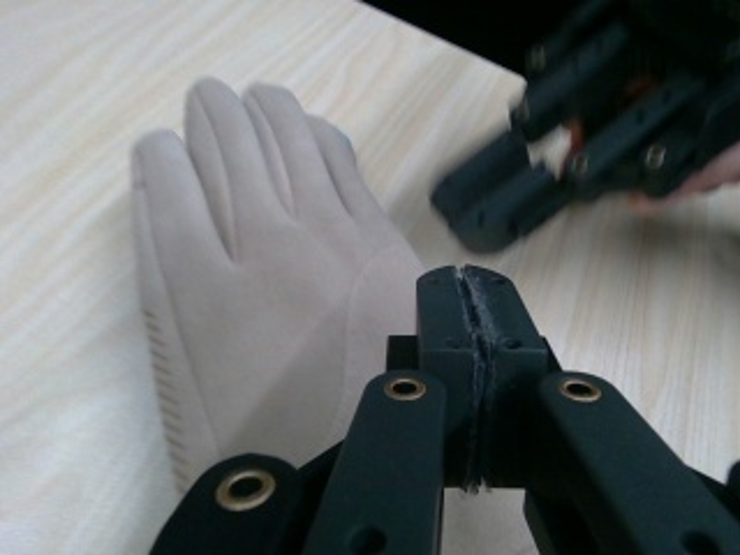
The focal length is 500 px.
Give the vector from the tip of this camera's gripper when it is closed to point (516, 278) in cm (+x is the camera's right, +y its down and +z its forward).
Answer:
(4.6, -0.7, 10.7)

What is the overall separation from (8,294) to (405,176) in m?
0.166

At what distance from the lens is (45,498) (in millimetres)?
144

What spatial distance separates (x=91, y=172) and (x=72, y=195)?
0.045 ft

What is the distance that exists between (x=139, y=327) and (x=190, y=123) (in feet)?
0.251

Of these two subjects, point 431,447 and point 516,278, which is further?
point 516,278

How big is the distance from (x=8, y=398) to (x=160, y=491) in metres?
0.054

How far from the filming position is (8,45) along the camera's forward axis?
0.807 feet

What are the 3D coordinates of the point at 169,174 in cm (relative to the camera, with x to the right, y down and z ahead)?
(-6.9, -3.6, 18.1)

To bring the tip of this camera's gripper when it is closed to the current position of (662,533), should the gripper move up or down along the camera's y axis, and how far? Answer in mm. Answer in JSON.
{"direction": "down", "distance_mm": 17}

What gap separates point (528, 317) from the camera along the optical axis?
0.086 meters

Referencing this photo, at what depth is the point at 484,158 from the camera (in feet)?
0.610

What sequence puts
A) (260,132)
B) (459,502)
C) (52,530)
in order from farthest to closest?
1. (260,132)
2. (459,502)
3. (52,530)

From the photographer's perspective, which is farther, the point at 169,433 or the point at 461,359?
the point at 169,433

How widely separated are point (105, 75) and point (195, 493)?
0.247m

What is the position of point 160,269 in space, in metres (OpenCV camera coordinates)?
(-0.068, -0.003, 0.171)

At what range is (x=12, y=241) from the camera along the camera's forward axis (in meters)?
0.188

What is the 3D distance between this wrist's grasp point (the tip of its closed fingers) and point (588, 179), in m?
0.078

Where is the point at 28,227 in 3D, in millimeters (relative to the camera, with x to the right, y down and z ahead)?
(-122, -18, 192)

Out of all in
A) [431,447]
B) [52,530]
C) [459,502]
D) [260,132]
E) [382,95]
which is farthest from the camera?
[382,95]

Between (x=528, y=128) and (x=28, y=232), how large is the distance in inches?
7.36

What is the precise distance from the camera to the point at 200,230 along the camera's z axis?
0.579ft

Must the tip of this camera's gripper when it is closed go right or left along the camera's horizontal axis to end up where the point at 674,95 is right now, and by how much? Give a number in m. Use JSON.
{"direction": "right", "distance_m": 0.075}

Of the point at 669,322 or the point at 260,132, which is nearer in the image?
the point at 260,132

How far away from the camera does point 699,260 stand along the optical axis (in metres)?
0.250

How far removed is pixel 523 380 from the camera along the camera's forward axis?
3.04 inches

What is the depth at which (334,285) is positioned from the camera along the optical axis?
18.0cm
